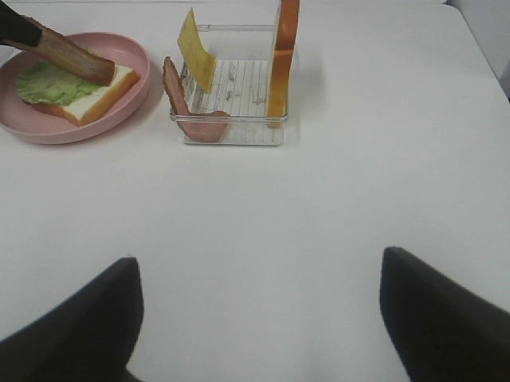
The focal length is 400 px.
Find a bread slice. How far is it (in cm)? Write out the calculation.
Pixel: (88, 109)
Edge pixels: (56, 115), (138, 77)
Apparent size = sqrt((138 - 56)^2 + (115 - 77)^2) = 90 px
Real size ≈ 11.2 cm
Depth = focal length * real size / apparent size = 400 * 11.2 / 90 = 49.8 cm
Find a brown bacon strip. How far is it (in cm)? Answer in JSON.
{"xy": [201, 131], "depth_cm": 45.9}
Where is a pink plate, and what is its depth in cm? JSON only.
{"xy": [34, 126], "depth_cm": 48.8}
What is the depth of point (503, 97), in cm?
51.4
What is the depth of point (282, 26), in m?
0.404
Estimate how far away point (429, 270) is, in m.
0.101
